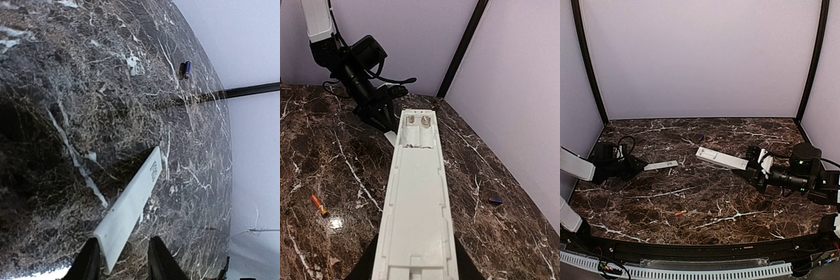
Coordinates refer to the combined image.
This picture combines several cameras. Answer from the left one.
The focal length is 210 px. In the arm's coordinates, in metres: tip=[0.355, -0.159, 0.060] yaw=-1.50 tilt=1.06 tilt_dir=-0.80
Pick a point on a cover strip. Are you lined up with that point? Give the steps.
Cover strip: at (130, 207)
Going straight down, the gripper lands at: (110, 242)
Error right in the image ≈ 0.032 m
Error up in the image ≈ 0.014 m
Image right, in the arm's axes = (cos(yaw), sin(yaw)) = (cos(-1.50), sin(-1.50)) = (0.071, -0.997)
Image up, in the arm's axes = (-sin(yaw), cos(yaw)) = (0.997, 0.071)
Move = error right × image right + error up × image up = 0.032 × (0.071, -0.997) + 0.014 × (0.997, 0.071) = (0.016, -0.031) m
Goal = tip + move = (0.355, -0.159) + (0.016, -0.031) = (0.371, -0.190) m
Distance to move = √(0.016² + (-0.031)²) = 0.035 m
Lined up (within 0.02 m)? 0.035 ≥ 0.02, so no
